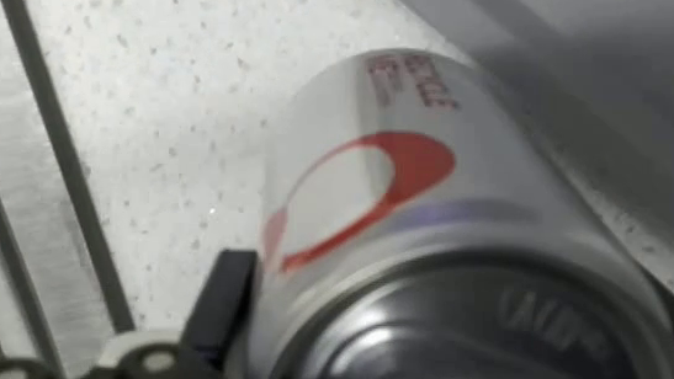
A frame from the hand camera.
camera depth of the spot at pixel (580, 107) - 26.6 centimeters
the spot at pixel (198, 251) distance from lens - 29.5 centimeters
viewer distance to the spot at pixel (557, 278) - 12.6 centimeters
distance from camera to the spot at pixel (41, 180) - 27.8 centimeters
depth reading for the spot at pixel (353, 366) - 12.6 centimeters
